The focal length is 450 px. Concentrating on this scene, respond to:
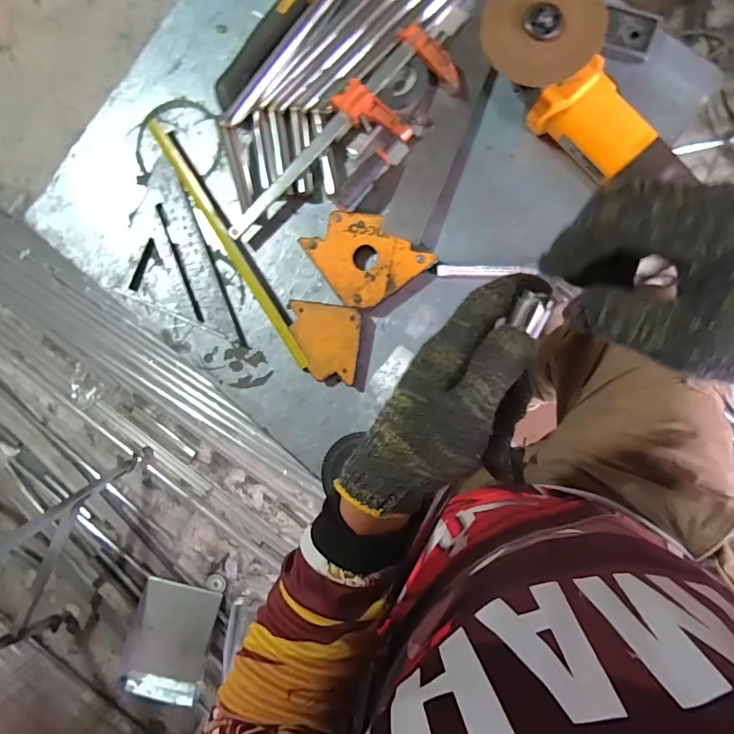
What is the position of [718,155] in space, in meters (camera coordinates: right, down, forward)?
(0.898, -0.542, 1.143)

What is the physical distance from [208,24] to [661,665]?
70.6 centimetres

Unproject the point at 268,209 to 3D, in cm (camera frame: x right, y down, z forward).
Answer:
(-11.2, -17.9, 50.6)

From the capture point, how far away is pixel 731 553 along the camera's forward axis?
446 millimetres

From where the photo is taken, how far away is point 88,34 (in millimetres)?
1446

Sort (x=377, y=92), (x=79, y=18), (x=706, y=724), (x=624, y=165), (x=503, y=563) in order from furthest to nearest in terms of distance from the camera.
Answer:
(x=79, y=18), (x=377, y=92), (x=624, y=165), (x=503, y=563), (x=706, y=724)

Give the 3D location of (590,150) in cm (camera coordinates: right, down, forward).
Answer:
(21.2, -20.6, 42.4)

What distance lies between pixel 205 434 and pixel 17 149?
1153 mm

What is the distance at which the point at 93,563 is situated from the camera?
4.593 ft

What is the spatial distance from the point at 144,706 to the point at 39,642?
39.0 centimetres

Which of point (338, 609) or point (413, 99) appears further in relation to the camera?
point (413, 99)

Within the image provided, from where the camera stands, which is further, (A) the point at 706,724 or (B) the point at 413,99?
(B) the point at 413,99

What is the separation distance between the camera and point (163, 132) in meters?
0.52

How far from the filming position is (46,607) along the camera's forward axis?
143.8cm

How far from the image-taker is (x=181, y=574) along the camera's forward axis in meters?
1.40

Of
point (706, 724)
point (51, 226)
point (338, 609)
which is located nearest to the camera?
point (706, 724)

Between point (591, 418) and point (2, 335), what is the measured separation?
5.714 ft

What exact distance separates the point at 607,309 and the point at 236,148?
42.9cm

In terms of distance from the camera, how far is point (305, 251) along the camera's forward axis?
501 mm

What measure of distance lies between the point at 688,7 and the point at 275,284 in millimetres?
1428

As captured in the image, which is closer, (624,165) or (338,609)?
(338,609)

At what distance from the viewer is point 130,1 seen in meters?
1.41

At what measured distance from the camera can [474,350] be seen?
27.3 centimetres
